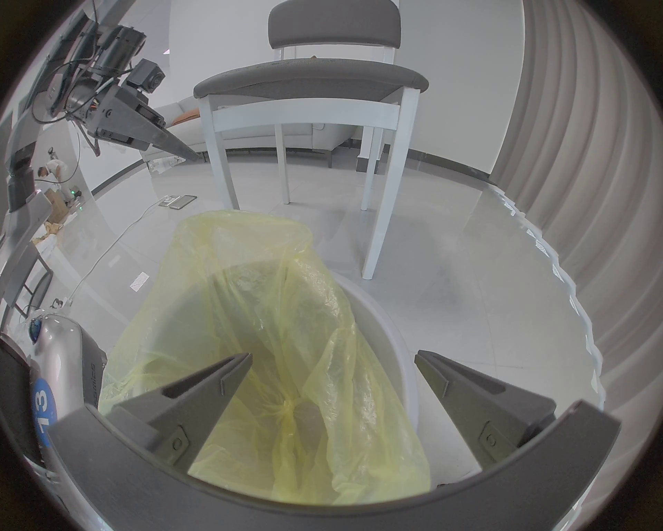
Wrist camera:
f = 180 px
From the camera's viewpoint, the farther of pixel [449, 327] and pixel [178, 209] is pixel [178, 209].
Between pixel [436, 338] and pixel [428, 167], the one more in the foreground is pixel [436, 338].
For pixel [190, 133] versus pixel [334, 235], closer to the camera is pixel [334, 235].
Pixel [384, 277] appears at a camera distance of 19.1 inches.
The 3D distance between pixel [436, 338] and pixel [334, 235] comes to 17.3 inches.
